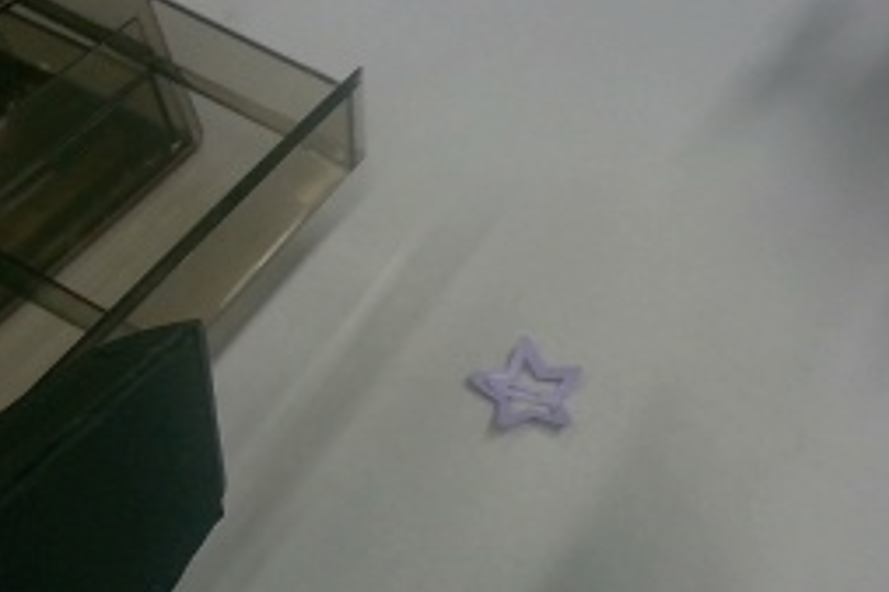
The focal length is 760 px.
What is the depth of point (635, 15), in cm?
30.2
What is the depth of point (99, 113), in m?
0.20
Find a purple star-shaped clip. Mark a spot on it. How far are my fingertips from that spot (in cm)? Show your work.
Where the fingertips would meet: at (586, 376), depth ≈ 11.4 cm
Purple star-shaped clip: at (530, 387), depth ≈ 20.8 cm
Ahead = object depth - fingertip depth = 20.8 - 11.4 = 9.4 cm
Right of the fingertips ≈ -0.7 cm
Down from the fingertips ≈ 0.9 cm
Total distance = √(ahead² + right² + down²) = √(9.4² + (-0.7)² + 0.9²) = 9.5 cm
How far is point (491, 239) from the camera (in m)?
0.23
